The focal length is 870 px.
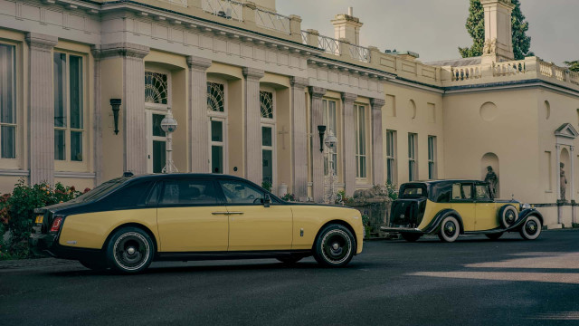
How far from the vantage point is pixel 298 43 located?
3162 cm

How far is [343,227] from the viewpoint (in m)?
14.3

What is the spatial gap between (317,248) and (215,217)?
1.85 meters

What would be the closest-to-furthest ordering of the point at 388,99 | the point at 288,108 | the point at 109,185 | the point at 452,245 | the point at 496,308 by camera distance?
the point at 496,308 < the point at 109,185 < the point at 452,245 < the point at 288,108 < the point at 388,99

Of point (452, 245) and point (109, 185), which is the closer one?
point (109, 185)

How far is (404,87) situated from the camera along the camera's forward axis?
137 feet

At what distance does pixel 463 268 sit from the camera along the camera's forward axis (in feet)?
47.2

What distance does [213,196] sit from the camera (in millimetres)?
13531

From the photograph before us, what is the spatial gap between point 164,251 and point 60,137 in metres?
11.9

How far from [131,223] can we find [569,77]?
40.5m

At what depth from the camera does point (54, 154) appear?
23547 millimetres

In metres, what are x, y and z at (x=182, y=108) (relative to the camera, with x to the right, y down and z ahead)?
(-3.35, -1.71, 27.09)

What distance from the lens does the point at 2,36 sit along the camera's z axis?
21.9 meters

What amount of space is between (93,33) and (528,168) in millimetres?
26269

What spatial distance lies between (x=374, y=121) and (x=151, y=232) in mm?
26480

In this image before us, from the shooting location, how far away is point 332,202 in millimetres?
31891

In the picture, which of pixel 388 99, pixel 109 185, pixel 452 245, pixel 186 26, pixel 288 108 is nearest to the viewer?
pixel 109 185

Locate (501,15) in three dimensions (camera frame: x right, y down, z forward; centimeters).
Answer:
(1165, -807, 4766)

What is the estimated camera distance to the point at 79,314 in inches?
351

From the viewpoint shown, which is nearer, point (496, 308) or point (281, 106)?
point (496, 308)

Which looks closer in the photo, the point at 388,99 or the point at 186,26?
the point at 186,26

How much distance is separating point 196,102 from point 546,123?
23.9 m

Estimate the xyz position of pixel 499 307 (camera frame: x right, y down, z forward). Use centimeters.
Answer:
(231, 159, 954)
